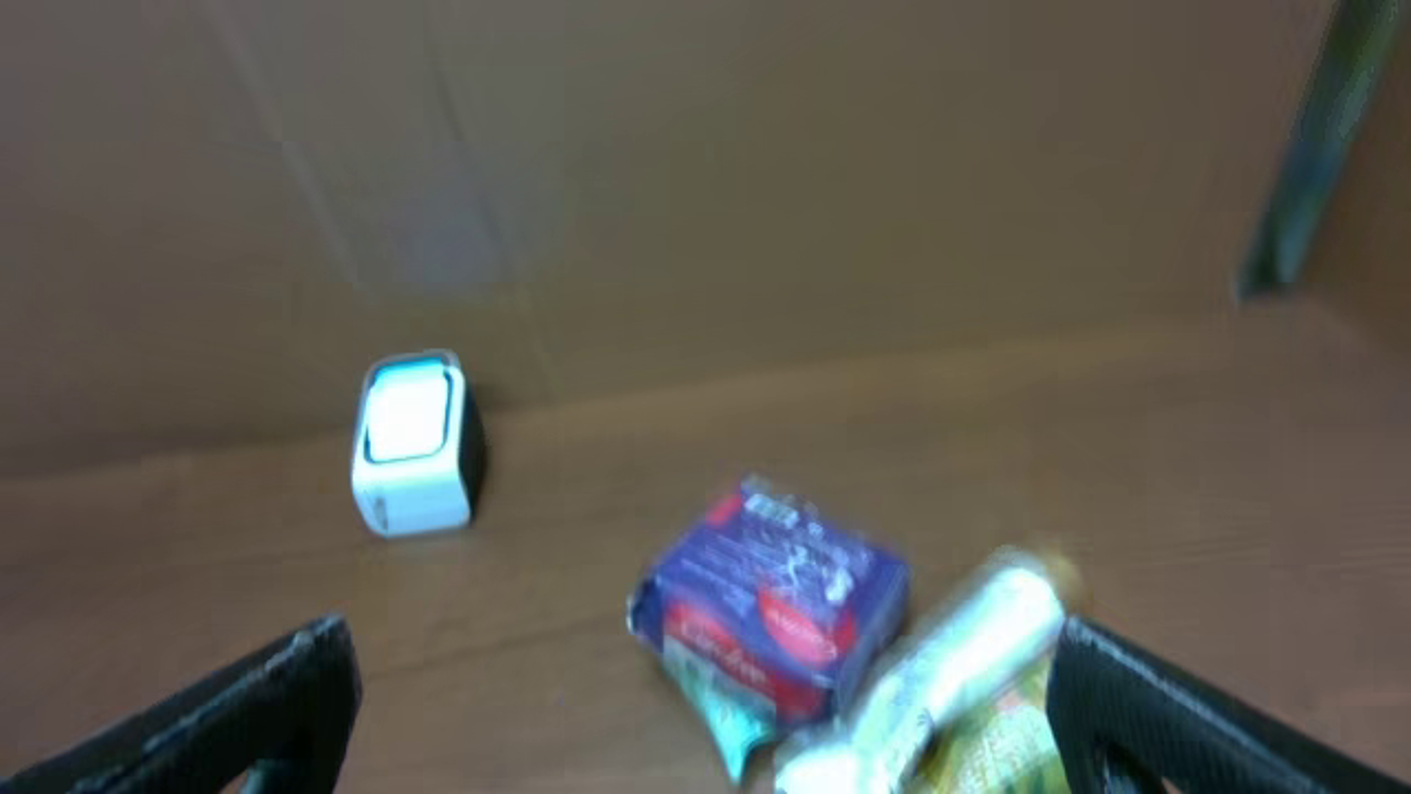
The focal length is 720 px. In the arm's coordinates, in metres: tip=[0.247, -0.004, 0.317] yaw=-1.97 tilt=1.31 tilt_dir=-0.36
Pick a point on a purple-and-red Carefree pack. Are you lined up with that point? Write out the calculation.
Purple-and-red Carefree pack: pixel (772, 594)
Going straight down, the gripper lands: below the image
Error right in the image ≈ 0.001 m
Error up in the image ≈ 0.185 m
Image right, in the arm's axes = (cos(yaw), sin(yaw)) = (cos(-1.97), sin(-1.97)) = (-0.389, -0.921)
Image up, in the arm's axes = (-sin(yaw), cos(yaw)) = (0.921, -0.389)
Move = error right × image right + error up × image up = 0.001 × (-0.389, -0.921) + 0.185 × (0.921, -0.389) = (0.170, -0.073) m
Target = tip + move = (0.247, -0.004) + (0.170, -0.073) = (0.417, -0.077) m
Distance to move = √(0.170² + (-0.073)²) = 0.185 m
Lined up (within 0.02 m)? 0.185 ≥ 0.02, so no
